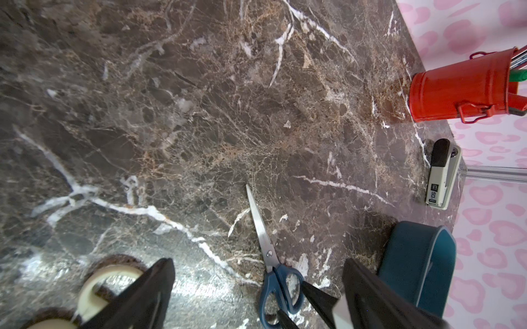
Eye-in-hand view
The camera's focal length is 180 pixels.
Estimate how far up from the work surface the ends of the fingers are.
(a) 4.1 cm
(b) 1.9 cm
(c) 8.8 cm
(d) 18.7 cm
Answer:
(c) 8.8 cm
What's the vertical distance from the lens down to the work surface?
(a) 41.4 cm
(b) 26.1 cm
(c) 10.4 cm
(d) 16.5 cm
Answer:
(d) 16.5 cm
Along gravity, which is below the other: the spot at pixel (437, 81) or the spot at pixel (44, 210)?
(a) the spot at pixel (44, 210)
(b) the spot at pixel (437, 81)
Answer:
(a) the spot at pixel (44, 210)
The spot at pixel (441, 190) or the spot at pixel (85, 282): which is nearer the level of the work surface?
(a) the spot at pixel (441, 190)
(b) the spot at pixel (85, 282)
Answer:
(b) the spot at pixel (85, 282)
